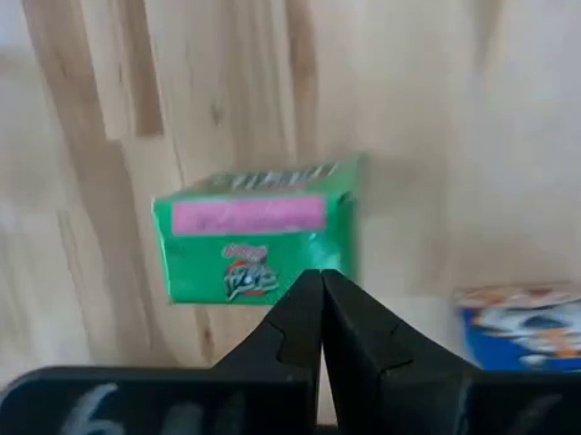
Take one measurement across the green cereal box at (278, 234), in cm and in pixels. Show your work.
Actual size ≈ 7.1 cm
Edges: (160, 248), (354, 226)
Size in pixels = √((354 − 160)² + (248 − 226)²) = 195 px
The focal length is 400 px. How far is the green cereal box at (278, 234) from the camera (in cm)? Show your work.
Distance = focal length × actual size ÷ size in pixels = 400 × 7.1 ÷ 195 = 14.6 cm
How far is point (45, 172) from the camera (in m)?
0.296
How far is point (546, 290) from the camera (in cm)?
23.8
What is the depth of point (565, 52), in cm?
21.4
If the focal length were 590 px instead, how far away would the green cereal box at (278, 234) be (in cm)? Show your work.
Distance = focal length × actual size ÷ size in pixels = 590 × 7.1 ÷ 195 = 21.5 cm
